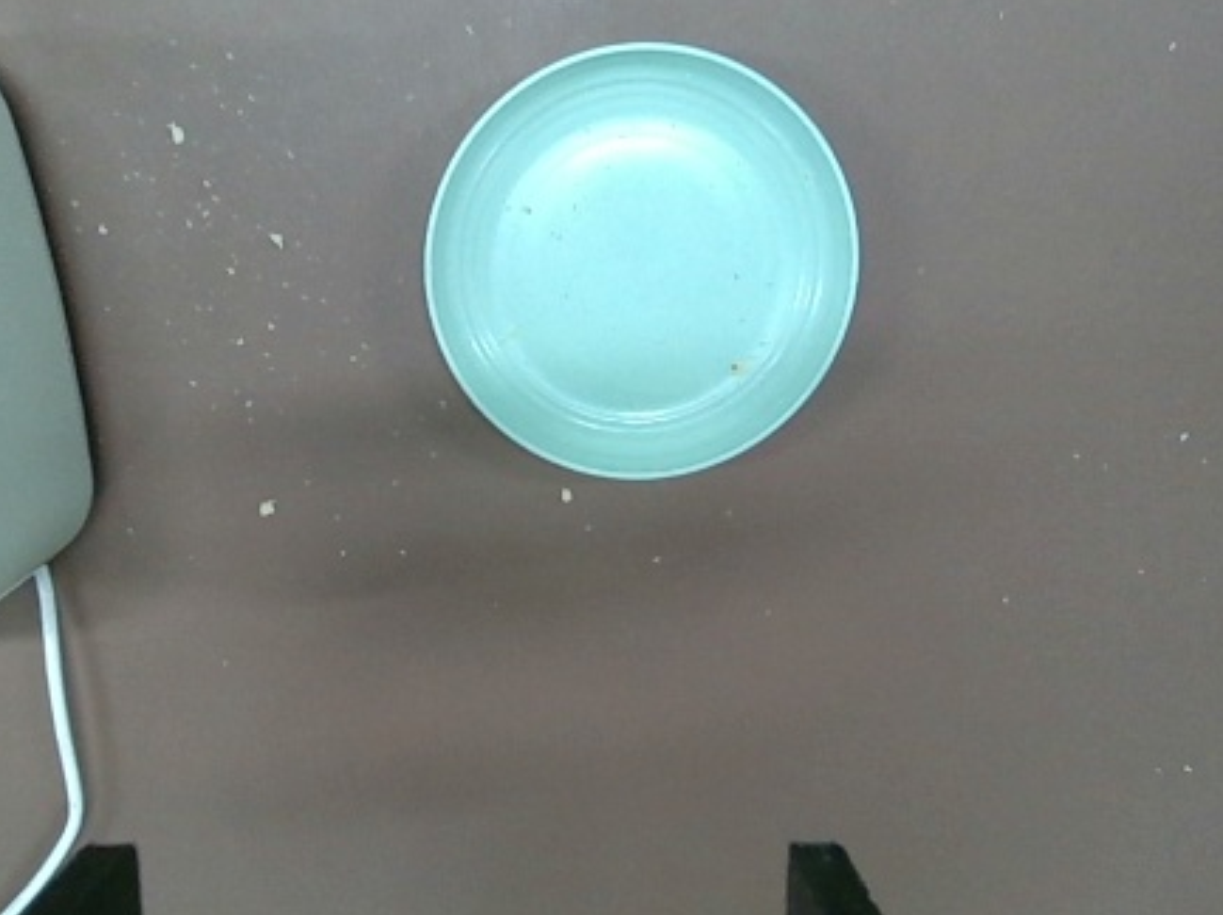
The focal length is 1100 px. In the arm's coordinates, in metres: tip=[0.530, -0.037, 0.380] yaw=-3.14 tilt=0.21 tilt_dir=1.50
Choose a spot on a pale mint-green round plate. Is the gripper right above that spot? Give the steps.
Pale mint-green round plate: pixel (645, 264)
Spot straight below the gripper: (525, 352)
Offset right in the picture ≈ 0.058 m
Offset up in the picture ≈ 0.042 m
Picture right, in the arm's axes = (cos(yaw), sin(yaw)) = (cos(-3.14), sin(-3.14)) = (-1.000, -0.002)
Picture up, in the arm's axes = (-sin(yaw), cos(yaw)) = (0.002, -1.000)
Move = offset right × picture right + offset up × picture up = 0.058 × (-1.000, -0.002) + 0.042 × (0.002, -1.000) = (-0.058, -0.042) m
Goal = tip + move = (0.530, -0.037) + (-0.058, -0.042) = (0.472, -0.079) m
Length of the move = √((-0.058)² + (-0.042)²) = 0.072 m
Lined up (within 0.02 m)? 0.072 ≥ 0.02, so no
